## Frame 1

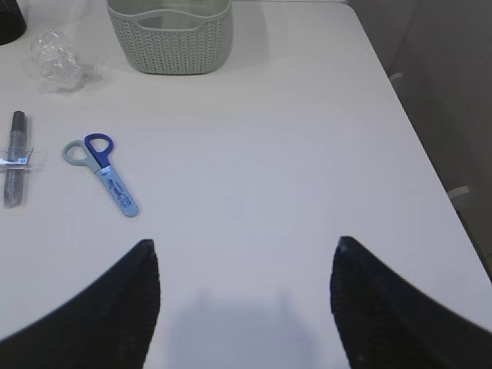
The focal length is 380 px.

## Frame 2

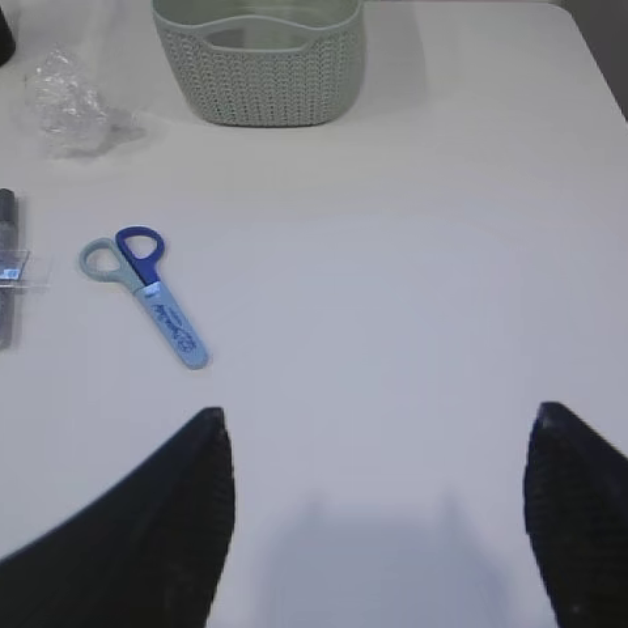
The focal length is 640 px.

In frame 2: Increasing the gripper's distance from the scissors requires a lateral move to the right.
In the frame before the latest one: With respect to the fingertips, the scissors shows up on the left side of the frame.
